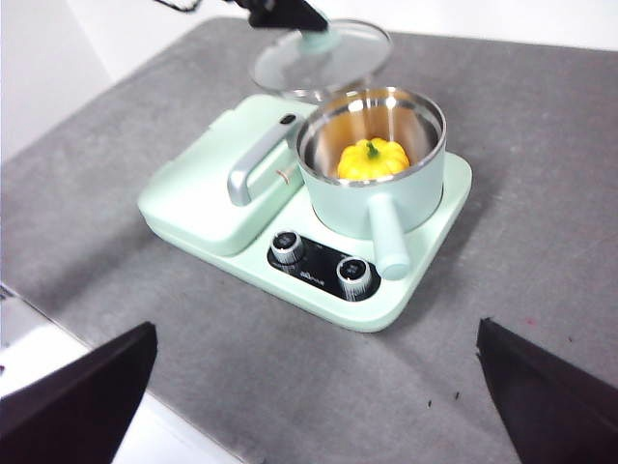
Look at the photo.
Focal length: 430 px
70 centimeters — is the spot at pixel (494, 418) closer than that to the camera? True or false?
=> true
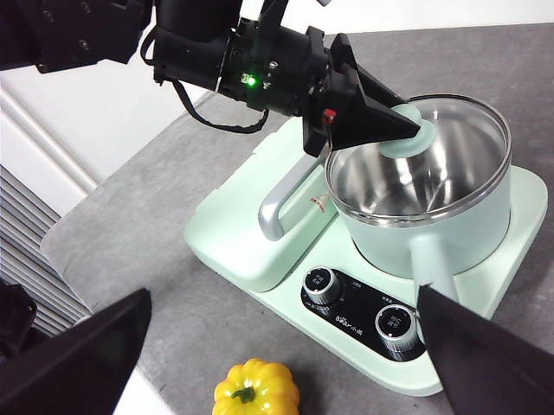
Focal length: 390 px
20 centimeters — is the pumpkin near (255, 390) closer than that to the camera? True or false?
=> false
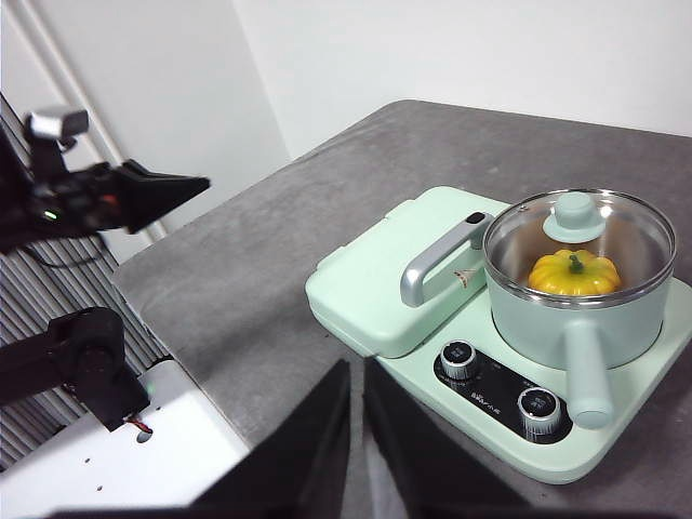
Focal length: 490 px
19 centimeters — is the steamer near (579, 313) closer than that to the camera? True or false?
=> false
